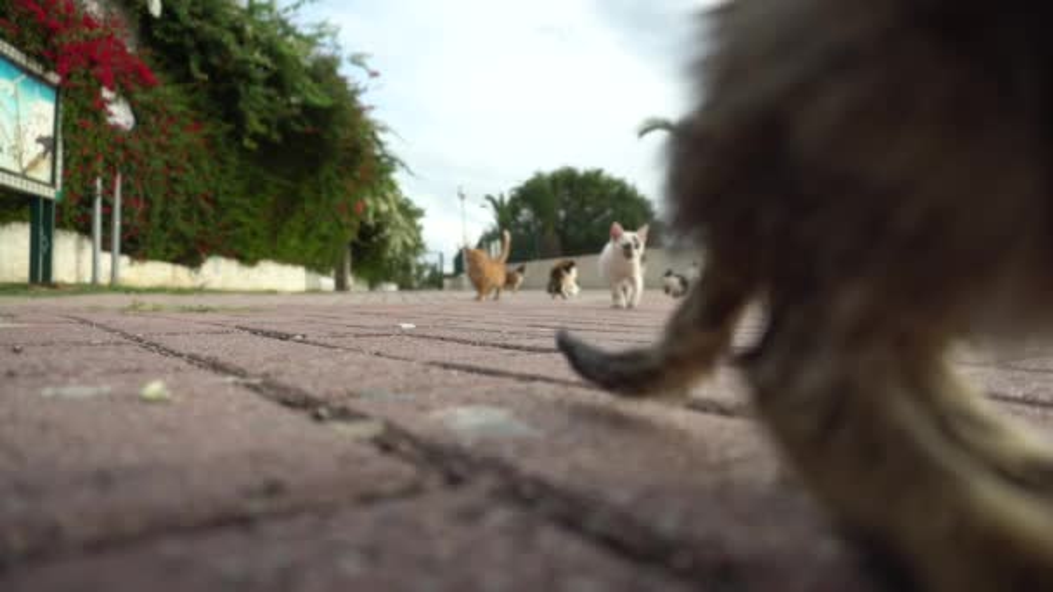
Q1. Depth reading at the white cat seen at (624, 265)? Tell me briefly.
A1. Approximately 284 cm.

